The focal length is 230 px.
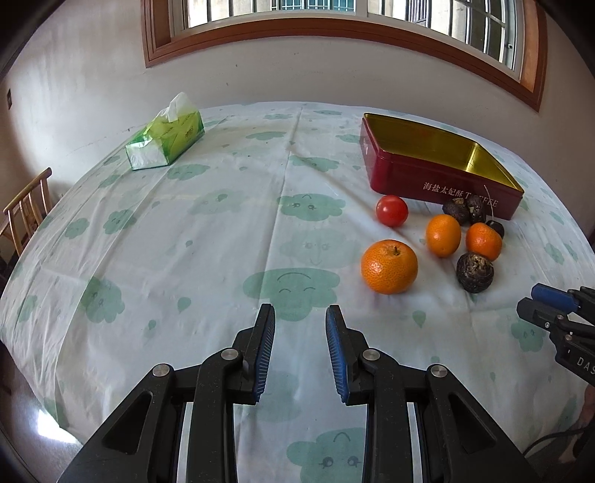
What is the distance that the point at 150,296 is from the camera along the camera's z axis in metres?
0.156

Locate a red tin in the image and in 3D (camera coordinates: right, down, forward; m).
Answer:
(439, 182), at (0.159, -0.078, 0.216)

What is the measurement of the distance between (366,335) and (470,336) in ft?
0.290

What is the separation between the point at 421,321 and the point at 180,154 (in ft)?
1.330

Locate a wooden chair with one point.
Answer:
(26, 208)

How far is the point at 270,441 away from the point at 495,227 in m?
0.286

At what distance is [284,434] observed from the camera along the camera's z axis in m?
0.098

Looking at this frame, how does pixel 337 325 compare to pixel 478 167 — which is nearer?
pixel 337 325

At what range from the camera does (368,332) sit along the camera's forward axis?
5.53 inches

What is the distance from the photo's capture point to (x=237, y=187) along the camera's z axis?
0.820ft

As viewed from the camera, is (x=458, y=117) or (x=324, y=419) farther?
(x=458, y=117)

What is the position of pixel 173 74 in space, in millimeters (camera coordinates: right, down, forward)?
(-454, -636, 543)

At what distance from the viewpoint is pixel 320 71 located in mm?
543

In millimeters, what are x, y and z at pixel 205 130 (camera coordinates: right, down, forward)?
(-198, -254, 405)

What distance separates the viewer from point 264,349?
3.46 inches

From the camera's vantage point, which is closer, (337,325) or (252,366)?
(252,366)

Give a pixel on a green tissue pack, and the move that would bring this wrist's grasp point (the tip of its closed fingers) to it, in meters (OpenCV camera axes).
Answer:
(166, 139), offset (-0.206, -0.208, 0.150)

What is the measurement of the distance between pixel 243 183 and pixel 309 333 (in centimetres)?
19.0

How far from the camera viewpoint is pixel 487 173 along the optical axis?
28.2 cm

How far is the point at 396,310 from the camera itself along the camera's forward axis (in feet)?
0.493
